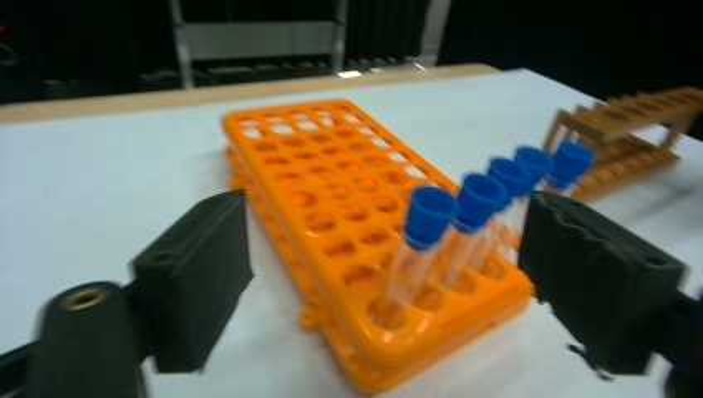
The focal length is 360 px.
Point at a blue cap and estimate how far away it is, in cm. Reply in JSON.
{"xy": [428, 203], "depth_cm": 11.7}
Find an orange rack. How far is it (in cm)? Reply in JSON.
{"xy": [329, 173], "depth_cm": 25.1}
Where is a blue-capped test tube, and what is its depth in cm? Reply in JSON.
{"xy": [466, 246], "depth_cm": 14.2}
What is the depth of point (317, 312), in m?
0.192
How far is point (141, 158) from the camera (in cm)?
31.7
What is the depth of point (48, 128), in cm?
33.8
